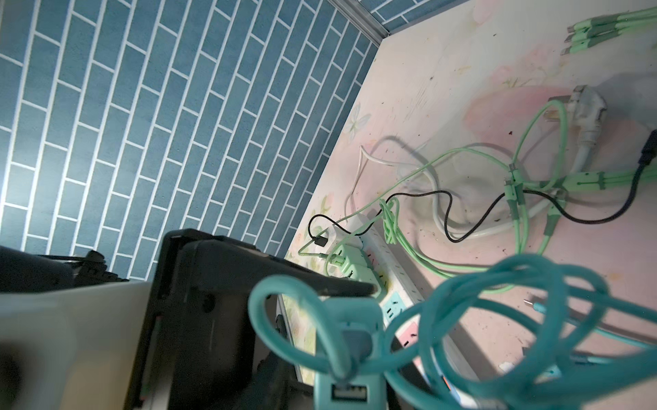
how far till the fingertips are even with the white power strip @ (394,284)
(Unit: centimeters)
16.7 centimetres
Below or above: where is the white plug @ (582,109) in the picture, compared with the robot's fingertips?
above
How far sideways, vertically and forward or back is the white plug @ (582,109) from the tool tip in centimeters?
right by 21.6 centimetres; up by 7.4 centimetres; forward by 15.1 centimetres
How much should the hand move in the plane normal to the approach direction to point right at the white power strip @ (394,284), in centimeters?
right by 8.1 centimetres; down by 12.3 centimetres
